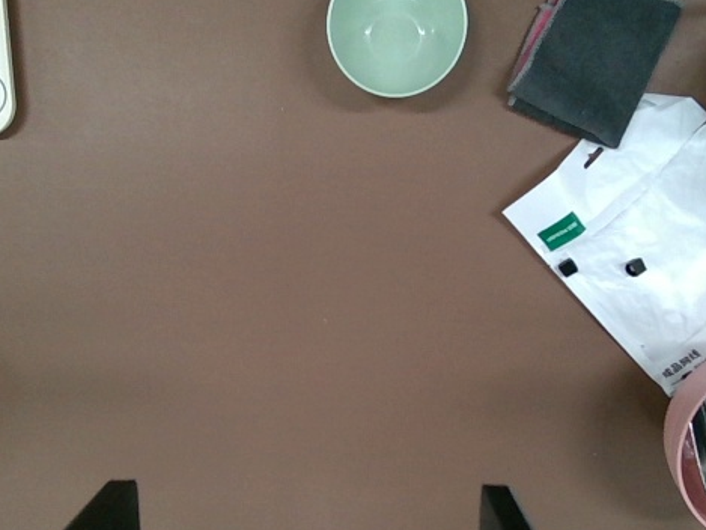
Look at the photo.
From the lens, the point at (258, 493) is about 25 inches away.
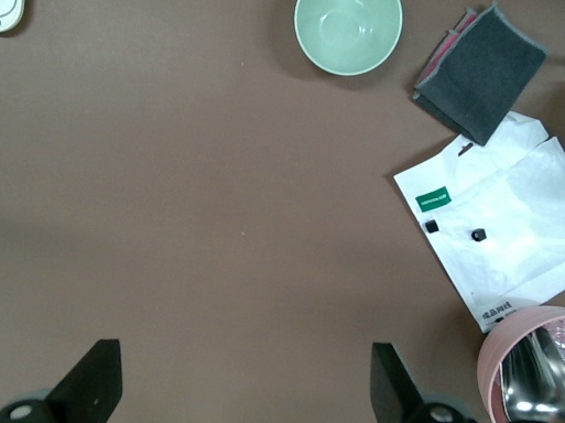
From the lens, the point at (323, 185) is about 22 inches away.
